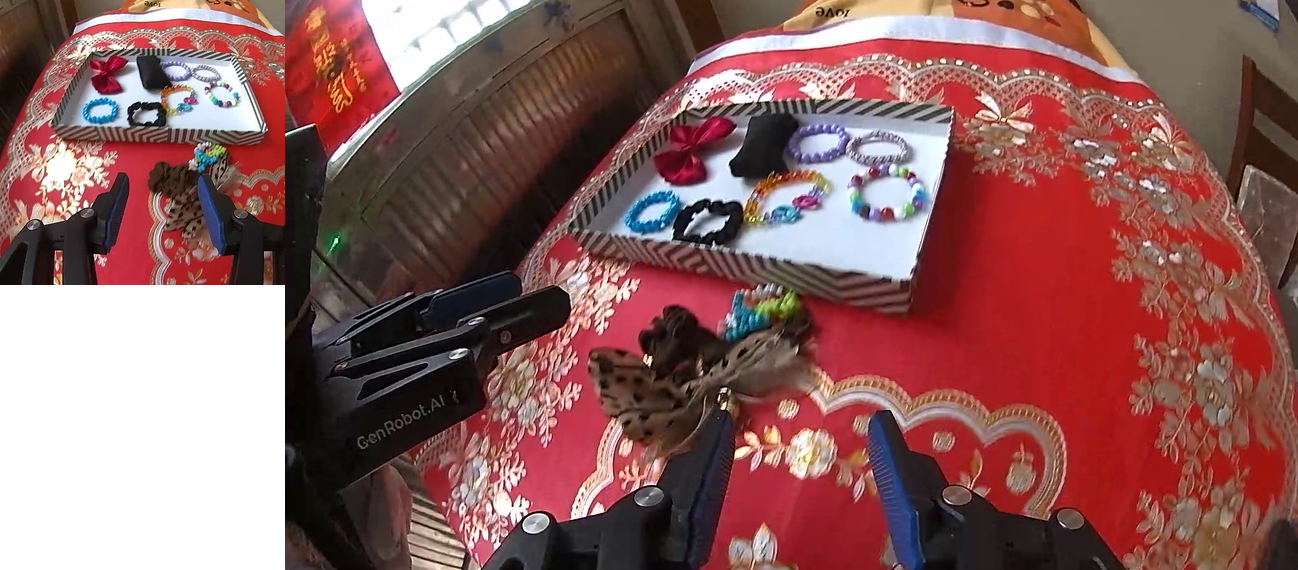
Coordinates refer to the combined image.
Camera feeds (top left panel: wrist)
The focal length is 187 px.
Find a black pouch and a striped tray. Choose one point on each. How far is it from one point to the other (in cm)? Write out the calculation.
Black pouch: at (151, 76), depth ≈ 32.7 cm
Striped tray: at (159, 135), depth ≈ 25.8 cm
Difference in the image plane ≈ 10.8 cm
Depth difference = 32.7 - 25.8 = 6.9 cm
Distance = sqrt(difference in the image plane^2 + depth difference^2) = sqrt(10.8^2 + 6.9^2) = 12.8 cm
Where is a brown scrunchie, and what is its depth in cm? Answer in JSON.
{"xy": [170, 178], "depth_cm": 22.6}
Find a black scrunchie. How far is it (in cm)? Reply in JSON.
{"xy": [146, 114], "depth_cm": 30.9}
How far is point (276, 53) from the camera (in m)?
0.467
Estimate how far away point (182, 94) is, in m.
0.341
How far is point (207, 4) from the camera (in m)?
0.498
